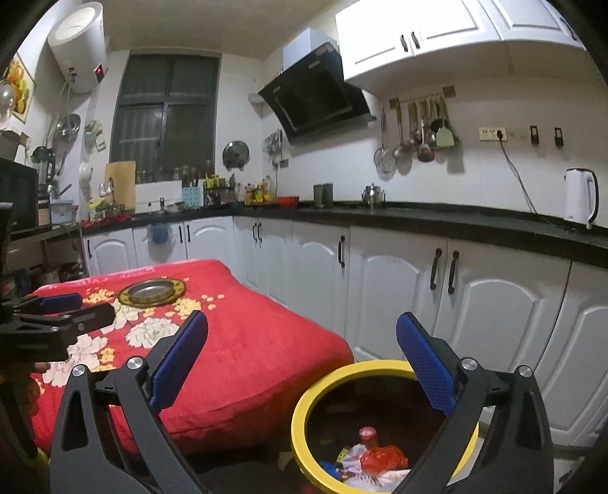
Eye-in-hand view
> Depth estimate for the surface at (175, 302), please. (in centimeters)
48.9
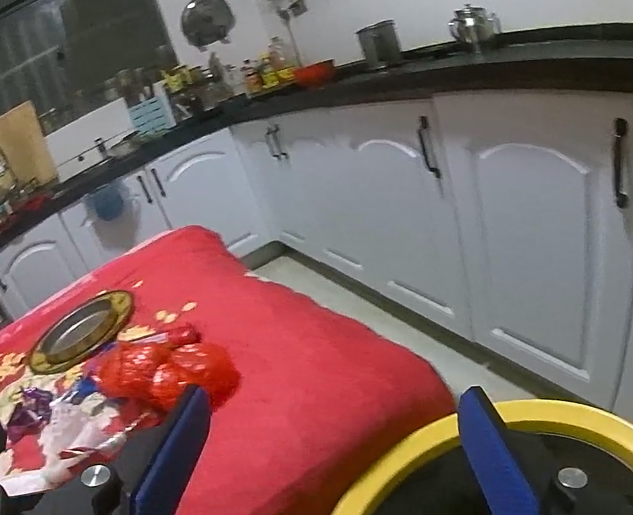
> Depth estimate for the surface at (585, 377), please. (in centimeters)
65.5
